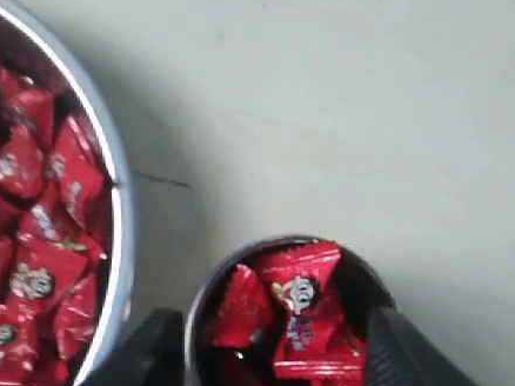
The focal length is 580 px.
**Question:** How far does the steel bowl @ (26, 44) sit from the gripper fingertips (cm)? Number only.
**Answer:** 18.2

